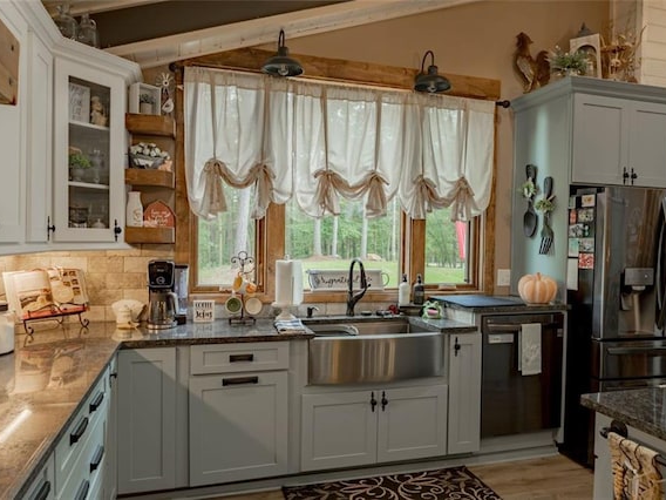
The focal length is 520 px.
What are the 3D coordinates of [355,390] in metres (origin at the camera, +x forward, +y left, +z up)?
(2.93, -0.13, -0.80)

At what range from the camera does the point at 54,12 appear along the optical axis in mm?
2663

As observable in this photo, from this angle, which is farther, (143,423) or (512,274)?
(512,274)

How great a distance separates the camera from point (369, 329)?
11.1 feet

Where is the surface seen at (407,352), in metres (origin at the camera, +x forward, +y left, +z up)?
(2.95, -0.43, -0.59)

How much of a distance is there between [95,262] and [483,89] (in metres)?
2.90

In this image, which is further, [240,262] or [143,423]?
[240,262]

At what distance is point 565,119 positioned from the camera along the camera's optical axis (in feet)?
11.1

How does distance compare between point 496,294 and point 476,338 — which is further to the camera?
point 496,294

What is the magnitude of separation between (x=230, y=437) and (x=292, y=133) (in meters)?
1.88

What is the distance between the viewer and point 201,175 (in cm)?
321

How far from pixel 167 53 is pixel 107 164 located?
82 centimetres

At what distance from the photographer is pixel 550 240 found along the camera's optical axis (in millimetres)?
3515

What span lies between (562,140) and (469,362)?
160 cm

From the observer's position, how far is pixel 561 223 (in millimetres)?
3424

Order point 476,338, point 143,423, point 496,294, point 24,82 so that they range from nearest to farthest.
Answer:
point 24,82 < point 143,423 < point 476,338 < point 496,294

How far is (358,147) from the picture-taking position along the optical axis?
3.48m

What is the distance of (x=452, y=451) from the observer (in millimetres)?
3136

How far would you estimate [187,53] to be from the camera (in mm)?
3138

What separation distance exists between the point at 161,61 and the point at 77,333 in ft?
5.43

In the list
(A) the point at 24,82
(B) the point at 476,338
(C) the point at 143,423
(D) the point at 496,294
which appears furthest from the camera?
(D) the point at 496,294

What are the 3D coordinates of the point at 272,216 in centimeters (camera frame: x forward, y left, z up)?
(342, 40, 22)

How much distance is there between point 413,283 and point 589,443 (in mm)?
1501
